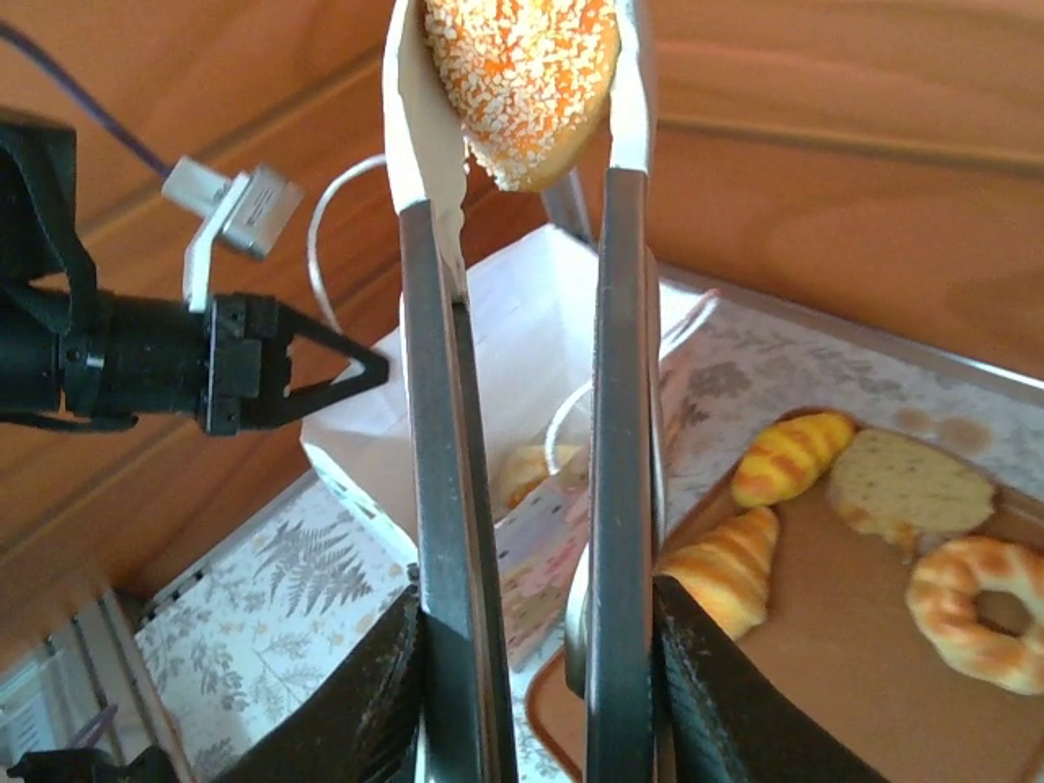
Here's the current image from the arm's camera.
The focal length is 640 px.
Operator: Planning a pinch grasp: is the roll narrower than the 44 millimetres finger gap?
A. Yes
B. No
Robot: B. No
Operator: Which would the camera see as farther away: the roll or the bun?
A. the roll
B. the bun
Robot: A. the roll
